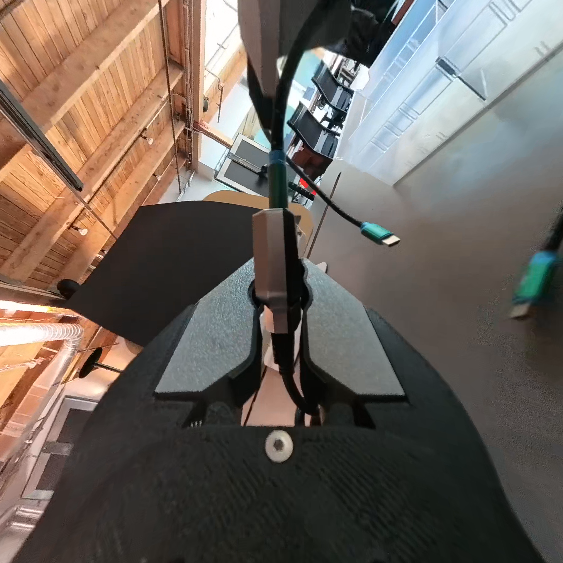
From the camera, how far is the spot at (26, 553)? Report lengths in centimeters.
That's 4.0 centimeters.
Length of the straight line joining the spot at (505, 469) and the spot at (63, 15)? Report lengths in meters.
Roughly 4.361 meters in a straight line.
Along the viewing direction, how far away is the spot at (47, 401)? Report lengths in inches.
The spot at (47, 401) sits about 161.2 inches away.
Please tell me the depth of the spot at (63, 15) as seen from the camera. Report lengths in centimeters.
Close to 243.7 centimeters.
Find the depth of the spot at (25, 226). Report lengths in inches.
Looks like 124.8 inches.
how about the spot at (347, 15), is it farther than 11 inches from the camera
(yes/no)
no
